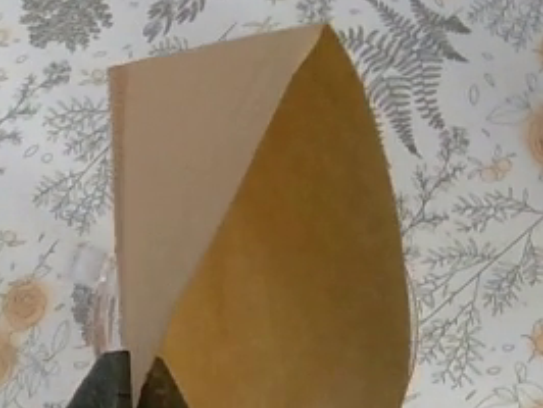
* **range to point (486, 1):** 52.2 cm.
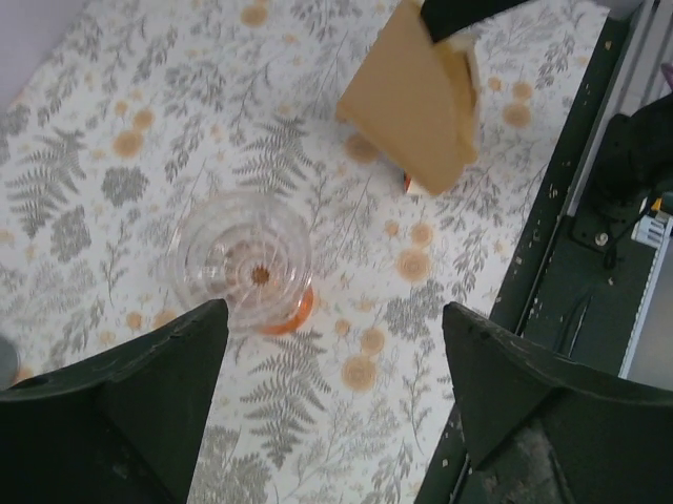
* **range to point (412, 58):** 25.4 cm.
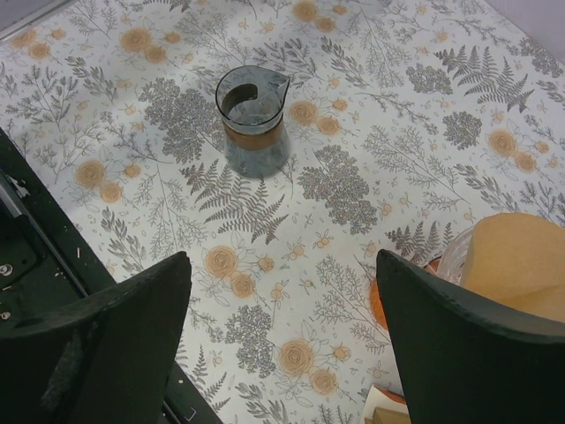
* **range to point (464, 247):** 23.0 cm.
